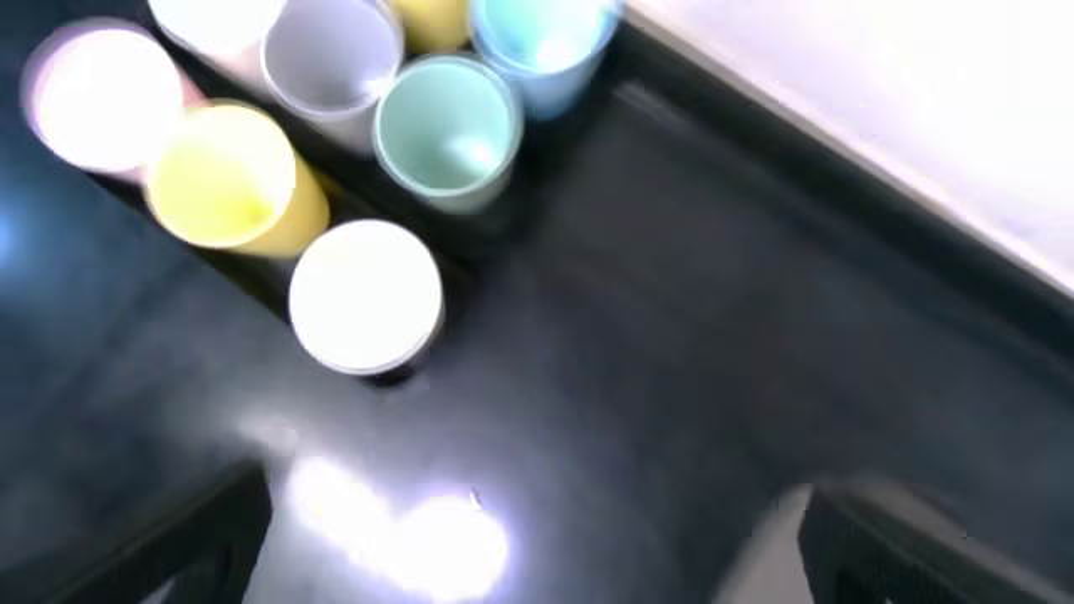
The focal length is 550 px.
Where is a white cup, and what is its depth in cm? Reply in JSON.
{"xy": [364, 294], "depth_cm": 29.7}
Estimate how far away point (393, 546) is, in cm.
36.3
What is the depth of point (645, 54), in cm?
36.0
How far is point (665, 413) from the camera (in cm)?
37.8
